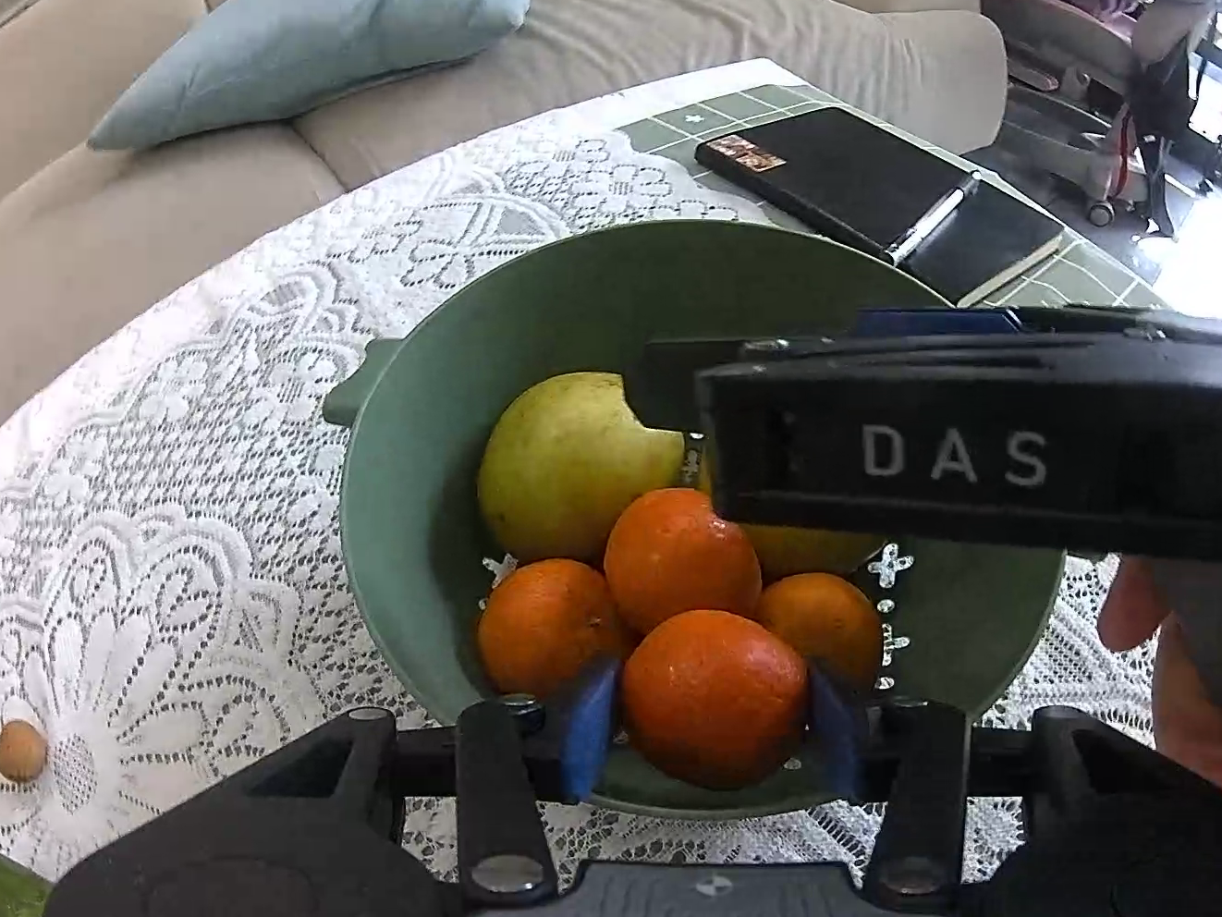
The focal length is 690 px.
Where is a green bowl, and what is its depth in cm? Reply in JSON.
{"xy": [578, 302], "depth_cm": 22.8}
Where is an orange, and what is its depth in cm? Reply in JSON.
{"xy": [711, 686], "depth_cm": 12.4}
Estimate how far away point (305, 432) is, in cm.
27.2
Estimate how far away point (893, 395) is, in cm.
7.5
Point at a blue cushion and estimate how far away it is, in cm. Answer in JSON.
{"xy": [326, 27], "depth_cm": 41.7}
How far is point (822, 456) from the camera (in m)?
0.081
